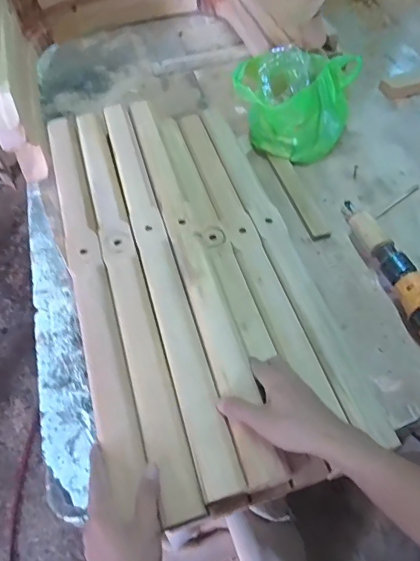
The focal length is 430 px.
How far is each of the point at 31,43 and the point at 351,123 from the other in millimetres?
757

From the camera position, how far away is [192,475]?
43.6 cm

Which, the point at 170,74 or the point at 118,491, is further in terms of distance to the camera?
the point at 170,74

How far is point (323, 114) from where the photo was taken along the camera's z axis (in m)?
0.755

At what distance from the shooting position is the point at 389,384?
0.563m

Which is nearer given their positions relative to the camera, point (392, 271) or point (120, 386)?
point (120, 386)

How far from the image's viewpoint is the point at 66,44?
106.2 cm

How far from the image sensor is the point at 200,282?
0.564 metres

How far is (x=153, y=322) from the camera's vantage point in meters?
0.539

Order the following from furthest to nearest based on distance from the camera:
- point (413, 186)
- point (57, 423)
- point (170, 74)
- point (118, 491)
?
point (170, 74), point (413, 186), point (57, 423), point (118, 491)

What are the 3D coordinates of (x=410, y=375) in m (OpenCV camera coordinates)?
(0.261, 0.124, 0.566)

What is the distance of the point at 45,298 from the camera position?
0.665m

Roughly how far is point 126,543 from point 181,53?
998 millimetres

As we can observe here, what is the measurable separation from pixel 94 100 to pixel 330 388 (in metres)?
0.763

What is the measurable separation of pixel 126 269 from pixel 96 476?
10.16 inches

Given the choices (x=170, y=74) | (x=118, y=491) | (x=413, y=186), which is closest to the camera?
(x=118, y=491)

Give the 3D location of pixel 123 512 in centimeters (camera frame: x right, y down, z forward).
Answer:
(-8.0, 21.5, 40.2)

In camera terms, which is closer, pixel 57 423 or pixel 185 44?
pixel 57 423

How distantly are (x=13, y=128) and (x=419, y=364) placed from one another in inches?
27.94

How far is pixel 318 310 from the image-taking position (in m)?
0.583

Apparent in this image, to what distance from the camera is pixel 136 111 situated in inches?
30.43

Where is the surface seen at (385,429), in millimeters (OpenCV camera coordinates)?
(199, 168, 491)

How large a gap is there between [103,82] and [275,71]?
423 millimetres
